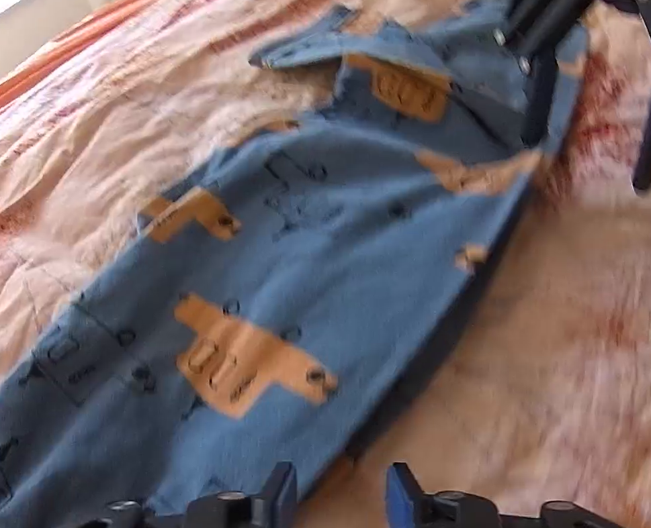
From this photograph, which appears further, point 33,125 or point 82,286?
point 33,125

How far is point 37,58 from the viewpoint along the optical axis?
1036mm

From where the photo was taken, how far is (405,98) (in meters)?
0.331

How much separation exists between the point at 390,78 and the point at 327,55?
0.210ft

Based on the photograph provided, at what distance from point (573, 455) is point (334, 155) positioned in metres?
0.216

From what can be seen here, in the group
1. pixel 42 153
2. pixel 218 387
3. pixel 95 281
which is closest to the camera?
pixel 218 387

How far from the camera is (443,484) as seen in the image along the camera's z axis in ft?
0.599

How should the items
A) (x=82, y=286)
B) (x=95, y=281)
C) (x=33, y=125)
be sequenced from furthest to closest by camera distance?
(x=33, y=125) > (x=82, y=286) > (x=95, y=281)

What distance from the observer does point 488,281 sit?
24.3 centimetres

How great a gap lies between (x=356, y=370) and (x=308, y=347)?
2.6 cm

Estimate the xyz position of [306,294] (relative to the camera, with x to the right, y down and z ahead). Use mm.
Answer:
(-9, 14, 241)

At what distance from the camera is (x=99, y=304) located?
24.7cm

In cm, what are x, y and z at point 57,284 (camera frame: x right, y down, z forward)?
(-17.6, 0.7, 29.5)

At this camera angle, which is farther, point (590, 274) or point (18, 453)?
point (590, 274)

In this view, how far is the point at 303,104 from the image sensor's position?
37.8cm

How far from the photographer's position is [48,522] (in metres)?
0.166

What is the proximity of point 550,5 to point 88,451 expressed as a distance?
1.087 feet

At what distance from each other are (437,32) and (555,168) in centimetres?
18.8

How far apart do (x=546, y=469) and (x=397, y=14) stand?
0.451 metres

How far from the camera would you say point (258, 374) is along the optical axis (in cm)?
21.9

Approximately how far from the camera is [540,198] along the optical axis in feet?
0.945

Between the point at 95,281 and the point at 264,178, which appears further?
the point at 264,178

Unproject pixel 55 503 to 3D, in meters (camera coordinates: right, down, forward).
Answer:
(-0.117, 0.096, 0.172)
